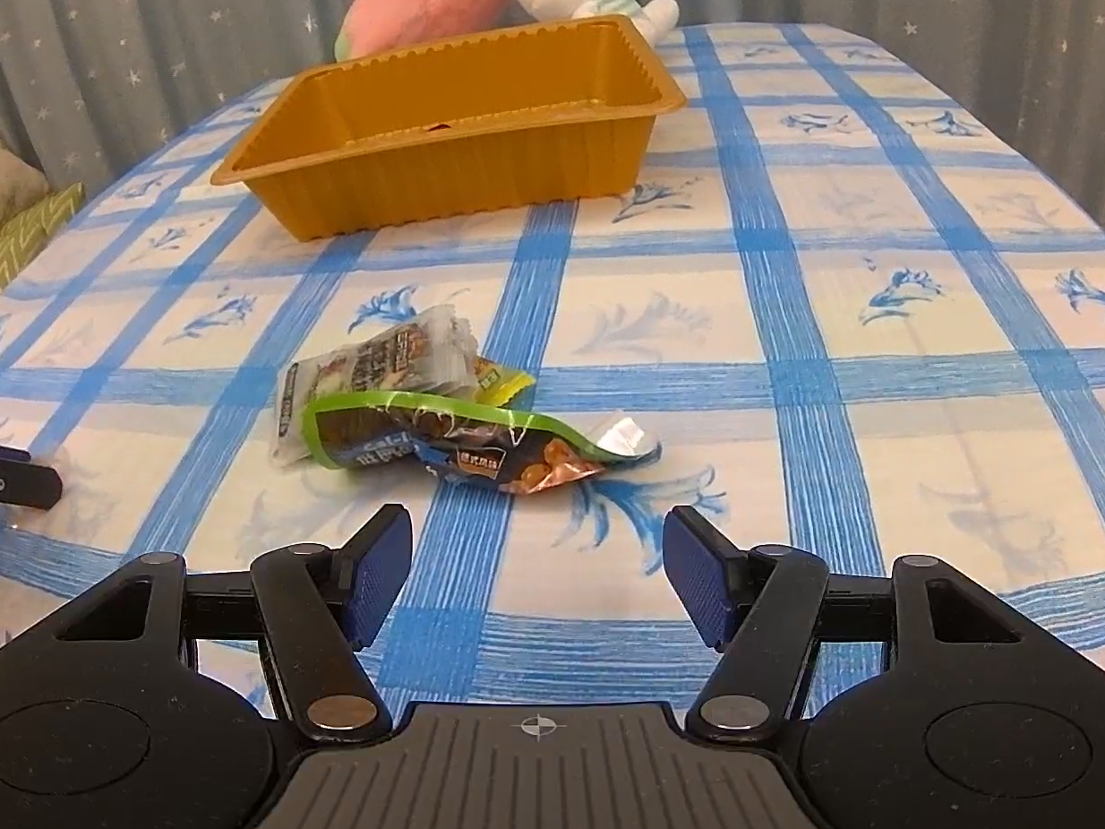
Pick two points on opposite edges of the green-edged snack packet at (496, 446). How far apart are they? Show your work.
Physical size ≈ 11.1 cm
Opposite edges: (302, 427), (644, 461)
Size in pixels = sqrt((644 - 302)^2 + (461 - 427)^2) = 344 px
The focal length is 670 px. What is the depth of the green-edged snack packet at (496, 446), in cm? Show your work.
Depth = focal length * physical size / size in pixels = 670 * 11.1 / 344 = 21.6 cm
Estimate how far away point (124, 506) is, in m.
0.24
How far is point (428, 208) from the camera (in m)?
0.39
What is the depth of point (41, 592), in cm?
20.1
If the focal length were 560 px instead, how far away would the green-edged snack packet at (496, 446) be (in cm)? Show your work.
Depth = focal length * physical size / size in pixels = 560 * 11.1 / 344 = 18.1 cm
